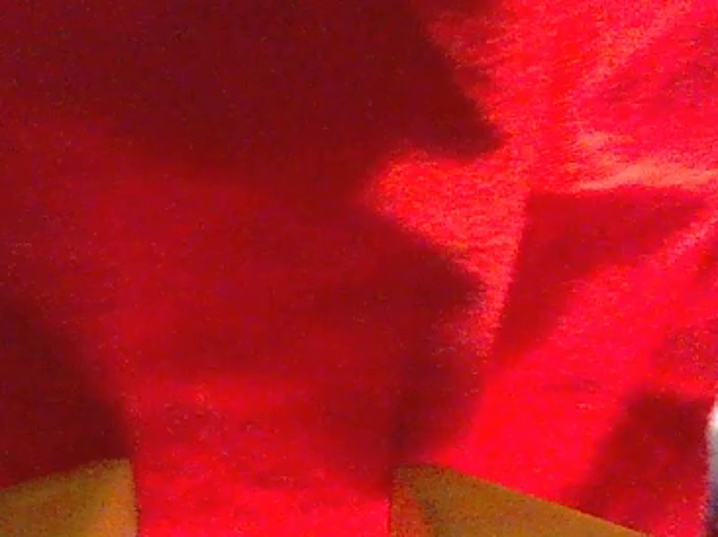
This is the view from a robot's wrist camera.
gripper advance needed to reach the red cloth seen at 261,126: 0.008 m
required vertical fingertip shift to the red cloth seen at 261,126, wrist frame: 0.046 m up
